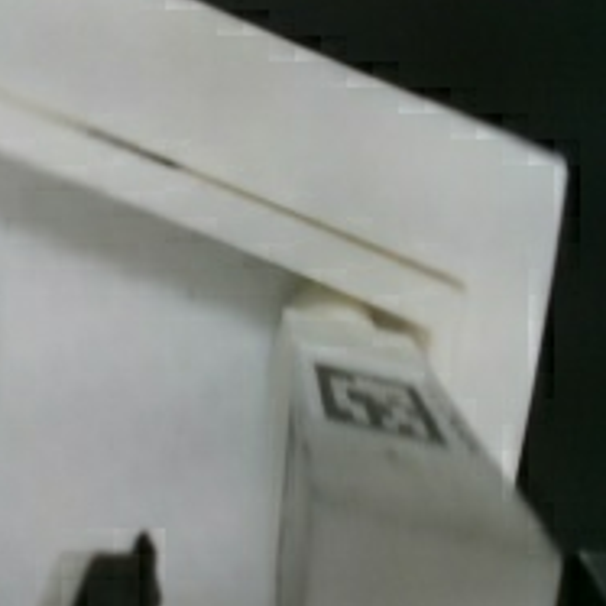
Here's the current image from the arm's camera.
1. Work out how far the point at (121, 247) is from the camera's viewpoint. Answer in centimetres. Roughly is fine.
The depth is 14 centimetres.
2. Work out how far the point at (341, 448) is from the camera's viewpoint. Answer in centimetres. Roughly is fine.
The depth is 7 centimetres.
3. Work out how far the point at (251, 209) is from the camera's viewpoint. Answer in centimetres. Roughly is fine.
The depth is 12 centimetres.
4. Work out how far the point at (520, 186) is from the camera's viewpoint. Answer in centimetres. Roughly is fine.
The depth is 12 centimetres.
5. Work out how far the point at (549, 147) is from the camera's viewpoint. Answer in centimetres. Roughly is fine.
The depth is 15 centimetres.
6. Work out how far the point at (257, 221) is from the camera's viewpoint. Answer in centimetres. Roughly is fine.
The depth is 12 centimetres.
7. Can you estimate how far the point at (549, 147) is from the point at (257, 221) in centimetres? Roughly is fine.
They're about 9 centimetres apart.
8. How far from the camera would you say the point at (393, 221) is in centimetres? Roughly is fine.
12 centimetres.
